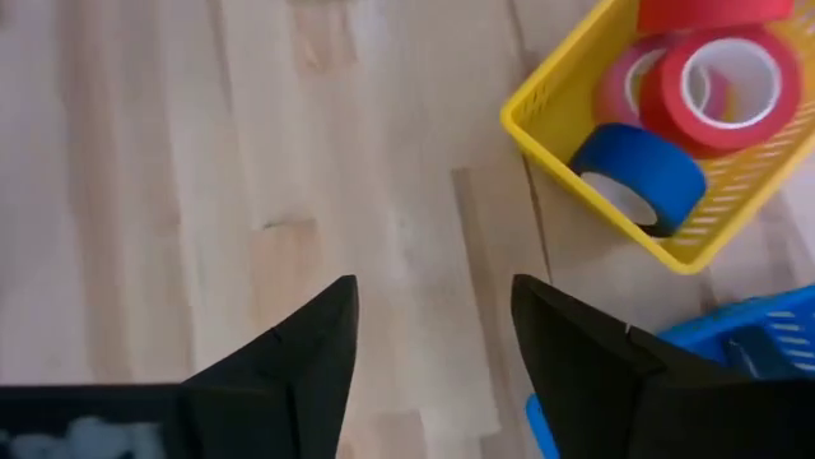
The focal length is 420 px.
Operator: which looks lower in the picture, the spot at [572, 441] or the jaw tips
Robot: the spot at [572, 441]
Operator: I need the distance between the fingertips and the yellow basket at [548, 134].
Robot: 17.1 centimeters
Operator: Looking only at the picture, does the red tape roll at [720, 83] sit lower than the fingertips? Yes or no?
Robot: no
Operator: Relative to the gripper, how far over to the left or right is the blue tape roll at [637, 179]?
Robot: 9.2 centimeters to the right
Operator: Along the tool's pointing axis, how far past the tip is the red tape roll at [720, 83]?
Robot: 11.9 centimeters
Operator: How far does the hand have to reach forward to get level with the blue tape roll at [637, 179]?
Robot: 8.4 centimeters
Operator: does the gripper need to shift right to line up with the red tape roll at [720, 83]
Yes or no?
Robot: yes
